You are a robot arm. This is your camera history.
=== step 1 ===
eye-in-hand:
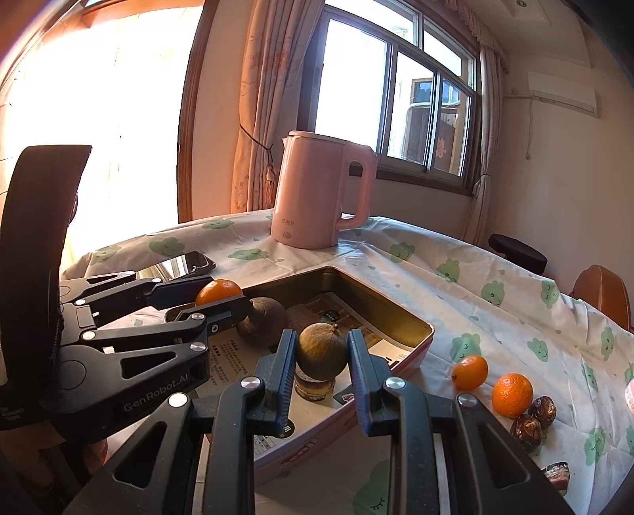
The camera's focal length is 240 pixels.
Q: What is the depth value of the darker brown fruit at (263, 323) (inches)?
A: Along the camera's viewing axis, the darker brown fruit at (263, 323) is 7.9 inches out.
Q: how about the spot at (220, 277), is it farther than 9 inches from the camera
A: Yes.
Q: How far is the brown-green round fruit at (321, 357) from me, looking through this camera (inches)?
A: The scene depth at the brown-green round fruit at (321, 357) is 4.1 inches.
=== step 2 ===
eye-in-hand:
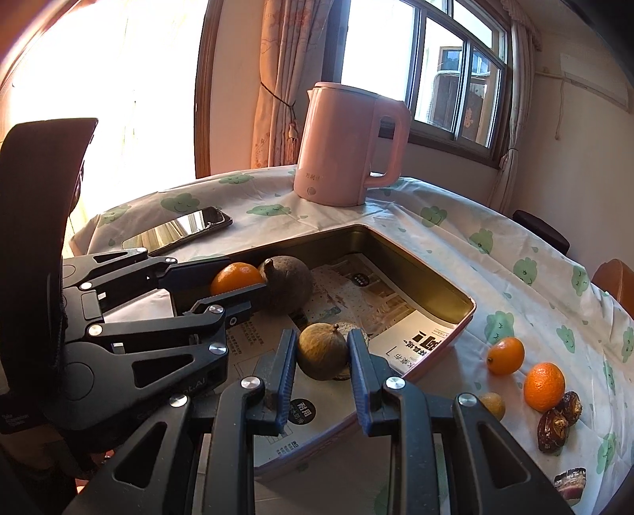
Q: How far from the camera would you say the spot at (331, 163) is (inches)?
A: The scene depth at the spot at (331, 163) is 14.9 inches.
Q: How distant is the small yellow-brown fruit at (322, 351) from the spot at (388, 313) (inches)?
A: The distance separating the spot at (388, 313) and the small yellow-brown fruit at (322, 351) is roughly 4.9 inches.
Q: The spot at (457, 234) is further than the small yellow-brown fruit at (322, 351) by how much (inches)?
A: From the viewpoint, the spot at (457, 234) is farther than the small yellow-brown fruit at (322, 351) by approximately 9.6 inches.
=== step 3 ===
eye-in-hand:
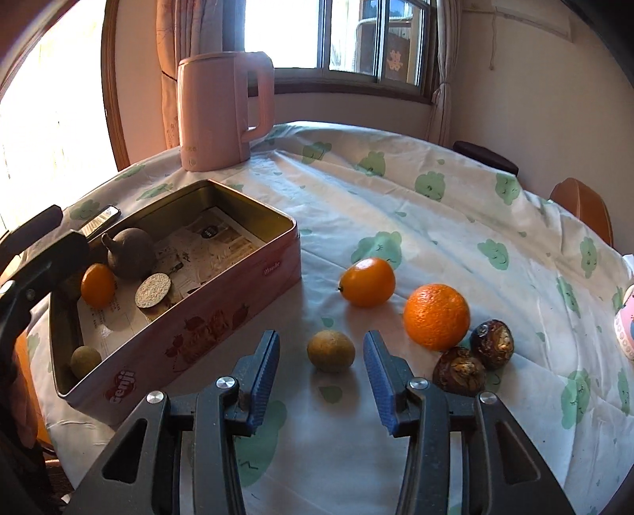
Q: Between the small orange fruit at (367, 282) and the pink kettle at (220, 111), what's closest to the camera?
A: Of the pink kettle at (220, 111) and the small orange fruit at (367, 282), the one nearer the lens is the small orange fruit.
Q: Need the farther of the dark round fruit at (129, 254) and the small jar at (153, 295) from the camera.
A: Of the pair the dark round fruit at (129, 254) and the small jar at (153, 295), the one farther out is the dark round fruit.
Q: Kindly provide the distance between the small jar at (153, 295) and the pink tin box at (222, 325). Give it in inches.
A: The estimated distance from the pink tin box at (222, 325) to the small jar at (153, 295) is 2.1 inches.
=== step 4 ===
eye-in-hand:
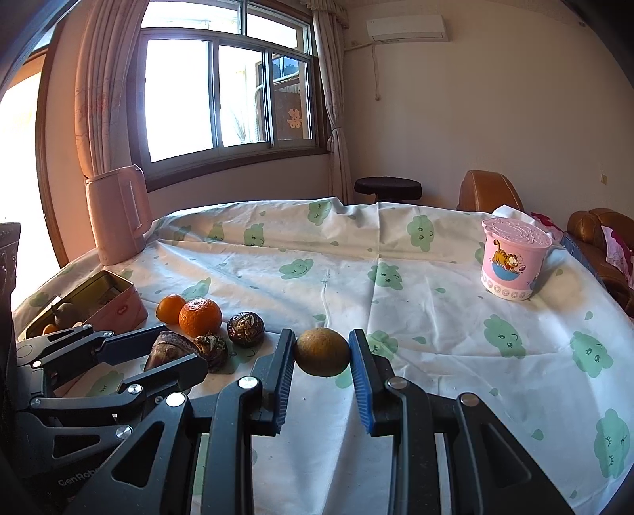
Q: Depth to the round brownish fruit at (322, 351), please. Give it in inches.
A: The depth of the round brownish fruit at (322, 351) is 4.1 inches.
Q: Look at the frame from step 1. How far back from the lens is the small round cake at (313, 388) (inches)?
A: From the lens, the small round cake at (313, 388) is about 6.4 inches away.
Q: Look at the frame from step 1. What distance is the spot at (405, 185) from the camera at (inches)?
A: From where the picture was taken, the spot at (405, 185) is about 59.1 inches away.
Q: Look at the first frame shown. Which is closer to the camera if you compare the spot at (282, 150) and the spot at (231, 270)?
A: Of the spot at (282, 150) and the spot at (231, 270), the shallower in depth is the spot at (231, 270).
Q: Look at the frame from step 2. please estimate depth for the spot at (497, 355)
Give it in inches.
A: From where the picture was taken, the spot at (497, 355) is about 6.2 inches away.
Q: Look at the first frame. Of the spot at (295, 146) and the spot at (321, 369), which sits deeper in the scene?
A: Comparing the spot at (321, 369) and the spot at (295, 146), the more distant object is the spot at (295, 146).
